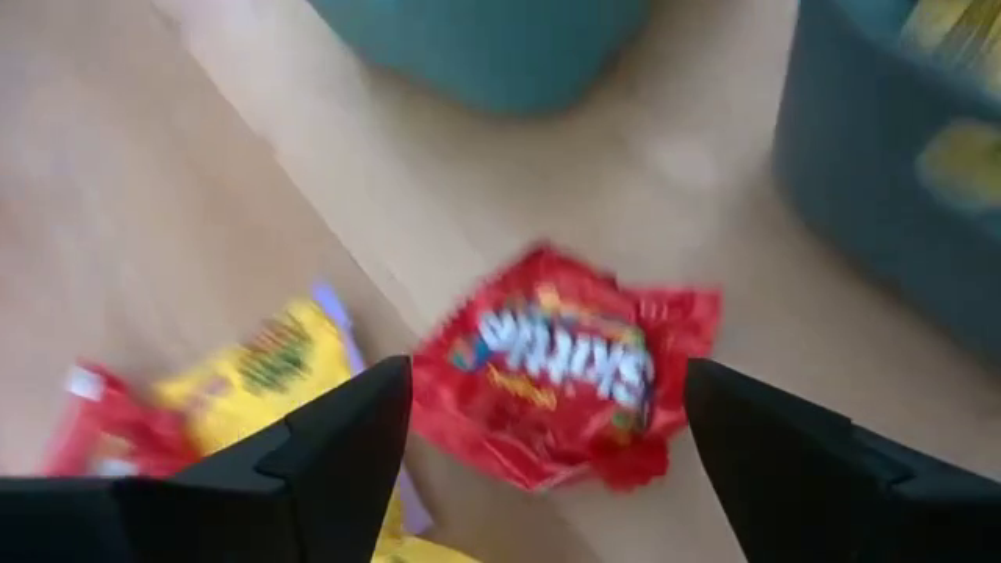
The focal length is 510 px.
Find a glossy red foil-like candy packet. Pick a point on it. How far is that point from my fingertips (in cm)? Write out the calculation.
Where the fingertips would meet: at (551, 372), depth ≈ 10.9 cm
Glossy red foil-like candy packet: at (551, 365), depth ≈ 13.1 cm
Forward = object depth - fingertip depth = 13.1 - 10.9 = 2.2 cm
Right of the fingertips ≈ 0.2 cm
Down from the fingertips ≈ 0.2 cm
Straight-line distance = sqrt(forward^2 + right^2 + down^2) = sqrt(2.2^2 + 0.2^2 + 0.2^2) = 2.2 cm
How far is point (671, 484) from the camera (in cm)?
13.2
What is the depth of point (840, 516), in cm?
6.4
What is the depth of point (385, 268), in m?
0.173
